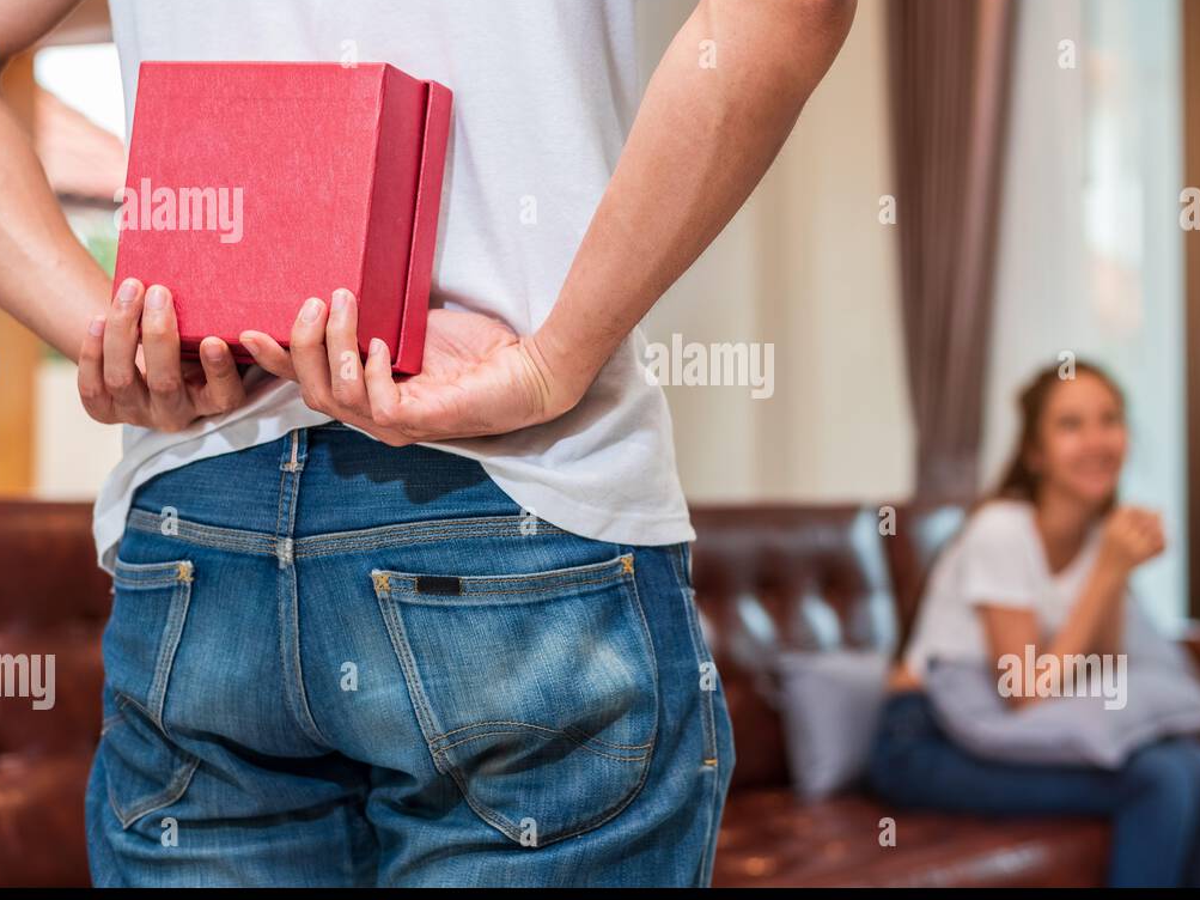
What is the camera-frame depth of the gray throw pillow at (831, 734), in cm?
306.1
